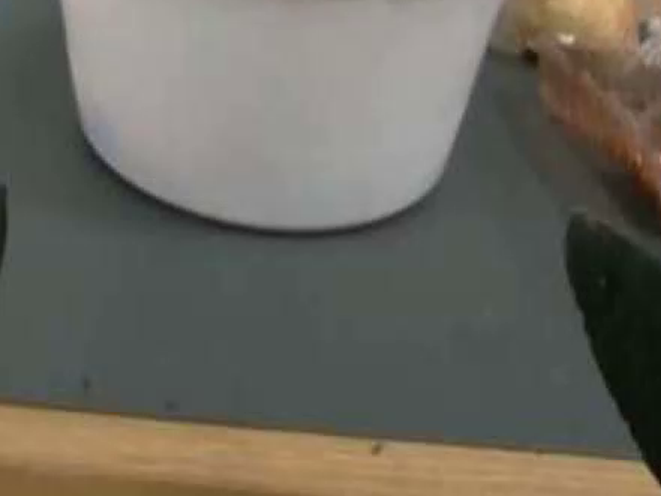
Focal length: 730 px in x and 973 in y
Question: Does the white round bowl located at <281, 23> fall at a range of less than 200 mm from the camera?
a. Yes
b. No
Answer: b.

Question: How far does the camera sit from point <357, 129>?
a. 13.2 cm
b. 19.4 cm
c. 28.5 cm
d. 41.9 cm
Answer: c.

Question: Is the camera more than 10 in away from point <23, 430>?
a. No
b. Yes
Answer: a.

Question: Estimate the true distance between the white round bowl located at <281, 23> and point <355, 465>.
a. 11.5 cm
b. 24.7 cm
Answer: a.

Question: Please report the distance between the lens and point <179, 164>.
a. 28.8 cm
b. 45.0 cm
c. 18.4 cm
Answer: a.

